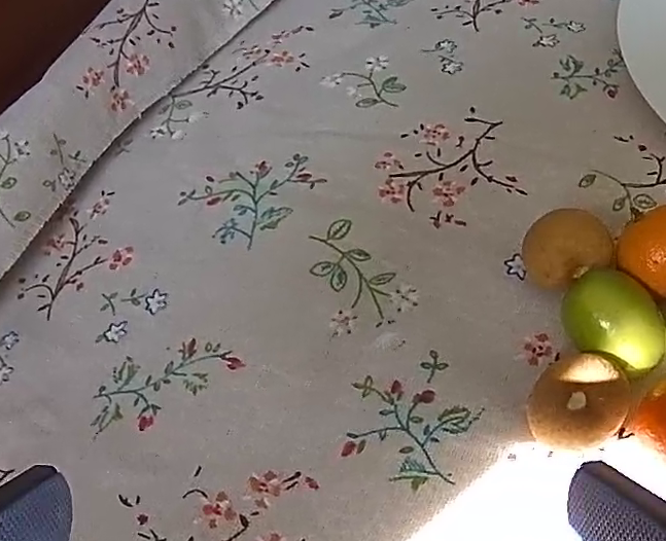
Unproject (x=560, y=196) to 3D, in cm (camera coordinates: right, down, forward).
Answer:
(8.3, -2.7, 27.1)

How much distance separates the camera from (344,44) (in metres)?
0.348

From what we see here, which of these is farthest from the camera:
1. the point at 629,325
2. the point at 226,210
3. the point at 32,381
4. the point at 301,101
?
the point at 301,101

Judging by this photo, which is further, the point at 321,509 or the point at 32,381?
the point at 32,381

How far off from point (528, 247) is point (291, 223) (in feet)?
0.293

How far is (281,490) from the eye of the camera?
22.6cm

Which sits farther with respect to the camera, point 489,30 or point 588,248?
point 489,30

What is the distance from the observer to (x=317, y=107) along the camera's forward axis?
12.68 inches

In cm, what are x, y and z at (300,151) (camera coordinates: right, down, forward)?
(-1.3, -4.8, 30.7)

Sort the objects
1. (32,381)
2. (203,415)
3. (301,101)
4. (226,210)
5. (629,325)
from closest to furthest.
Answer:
(629,325), (203,415), (32,381), (226,210), (301,101)

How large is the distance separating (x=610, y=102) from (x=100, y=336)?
0.728 ft

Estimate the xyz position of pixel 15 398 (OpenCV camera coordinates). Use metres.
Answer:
(-0.116, 0.047, 0.263)

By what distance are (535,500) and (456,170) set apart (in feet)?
0.427

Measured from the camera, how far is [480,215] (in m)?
0.274

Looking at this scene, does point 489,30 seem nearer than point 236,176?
No

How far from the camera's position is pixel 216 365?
25.4cm

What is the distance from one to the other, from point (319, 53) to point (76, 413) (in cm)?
19.5

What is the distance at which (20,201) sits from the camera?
0.290m

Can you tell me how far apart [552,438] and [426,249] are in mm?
88

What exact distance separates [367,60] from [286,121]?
4.9 cm

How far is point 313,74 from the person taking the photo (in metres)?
0.338

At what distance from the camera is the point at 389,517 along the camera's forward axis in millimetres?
216

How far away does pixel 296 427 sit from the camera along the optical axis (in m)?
0.238
